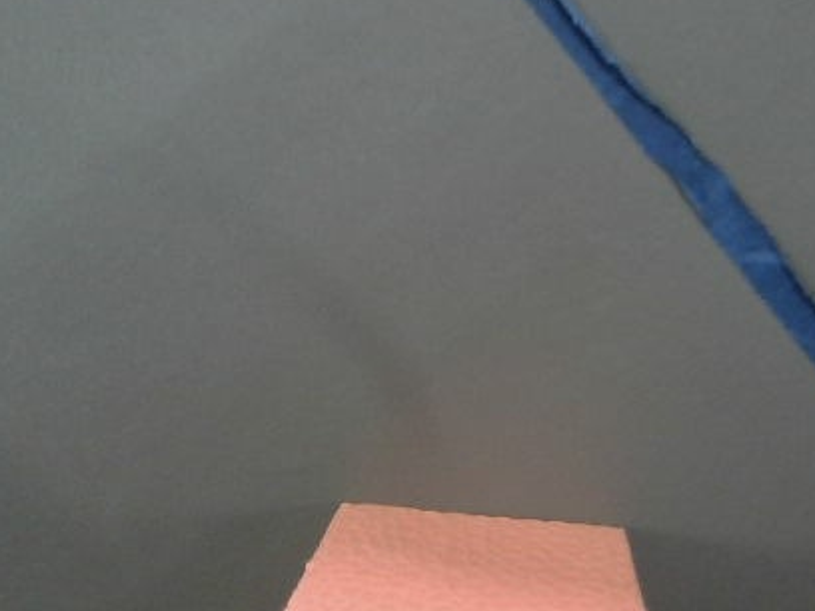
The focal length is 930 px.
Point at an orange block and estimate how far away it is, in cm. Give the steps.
Pixel: (406, 590)
Endpoints: (298, 589), (638, 589)
Size in pixels = 638 - 298 = 340 px
Physical size ≈ 5.9 cm
Distance = focal length * physical size / size in pixels = 930 * 5.9 / 340 = 16.1 cm
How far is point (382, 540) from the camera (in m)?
0.178
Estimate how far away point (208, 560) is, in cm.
19.7
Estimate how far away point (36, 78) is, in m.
0.196
